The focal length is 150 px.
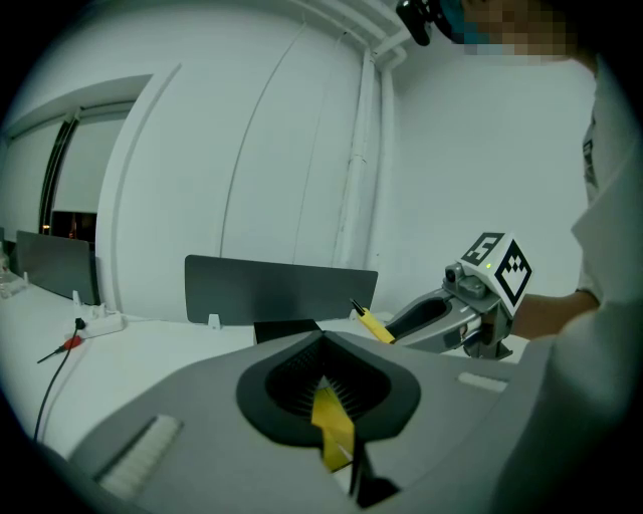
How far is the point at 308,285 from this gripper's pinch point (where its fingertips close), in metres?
0.478

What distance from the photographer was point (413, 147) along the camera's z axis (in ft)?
2.652

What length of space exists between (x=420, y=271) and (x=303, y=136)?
92.6 cm

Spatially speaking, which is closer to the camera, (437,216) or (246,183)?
(246,183)

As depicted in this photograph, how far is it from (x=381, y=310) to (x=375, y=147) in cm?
105.8

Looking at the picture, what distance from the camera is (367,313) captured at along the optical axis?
16.5 centimetres

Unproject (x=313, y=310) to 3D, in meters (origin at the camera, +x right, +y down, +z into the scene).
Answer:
(-0.034, 0.227, 0.613)

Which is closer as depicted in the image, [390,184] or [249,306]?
[249,306]

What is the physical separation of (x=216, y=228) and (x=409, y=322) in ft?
2.110

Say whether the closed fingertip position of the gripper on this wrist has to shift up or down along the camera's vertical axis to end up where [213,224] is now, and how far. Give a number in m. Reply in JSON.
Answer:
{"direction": "up", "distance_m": 0.176}

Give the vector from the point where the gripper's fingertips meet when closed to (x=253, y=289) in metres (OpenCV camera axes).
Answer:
(-0.241, 0.059, 0.376)

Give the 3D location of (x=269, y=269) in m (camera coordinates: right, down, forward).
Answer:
(-0.178, 0.044, 0.499)

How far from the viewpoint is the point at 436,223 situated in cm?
70.3

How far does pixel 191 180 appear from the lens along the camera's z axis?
42.5 centimetres

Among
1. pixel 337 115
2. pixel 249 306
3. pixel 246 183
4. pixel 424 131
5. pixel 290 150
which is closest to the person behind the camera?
pixel 249 306

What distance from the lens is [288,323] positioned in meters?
0.455

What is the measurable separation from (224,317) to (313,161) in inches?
29.57

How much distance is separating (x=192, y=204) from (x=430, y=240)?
1.117 meters

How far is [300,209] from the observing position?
0.651m

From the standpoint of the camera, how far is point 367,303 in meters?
0.758

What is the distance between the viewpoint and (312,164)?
0.641 metres

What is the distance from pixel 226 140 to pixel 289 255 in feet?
1.832

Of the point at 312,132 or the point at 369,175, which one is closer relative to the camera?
the point at 312,132

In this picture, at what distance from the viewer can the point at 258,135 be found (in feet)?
1.676

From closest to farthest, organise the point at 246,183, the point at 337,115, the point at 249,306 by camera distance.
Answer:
the point at 249,306 < the point at 246,183 < the point at 337,115

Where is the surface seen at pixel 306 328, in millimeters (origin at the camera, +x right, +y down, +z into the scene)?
(-48, 229, 452)

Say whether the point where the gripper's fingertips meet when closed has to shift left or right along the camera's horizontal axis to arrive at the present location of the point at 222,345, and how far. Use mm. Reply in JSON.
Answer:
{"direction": "left", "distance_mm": 308}
